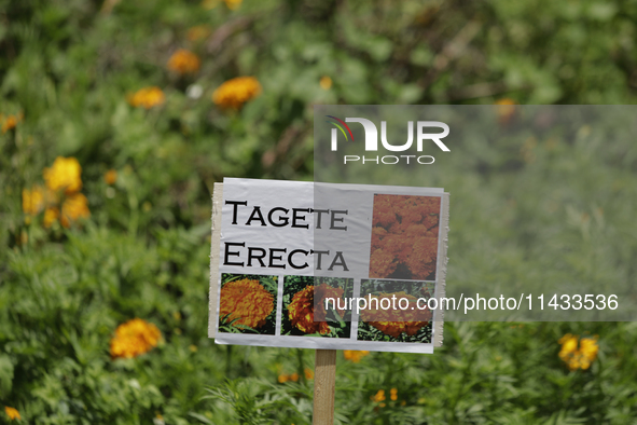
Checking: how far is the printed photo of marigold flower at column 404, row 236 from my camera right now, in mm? 815 millimeters
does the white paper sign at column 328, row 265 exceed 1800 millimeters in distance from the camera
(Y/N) N
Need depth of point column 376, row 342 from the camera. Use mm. 813 millimeters
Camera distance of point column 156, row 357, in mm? 1081 millimeters
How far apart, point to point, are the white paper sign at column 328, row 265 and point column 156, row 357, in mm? 429 millimeters
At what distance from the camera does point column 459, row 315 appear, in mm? 966 millimeters
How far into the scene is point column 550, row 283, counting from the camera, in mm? 1175 millimeters
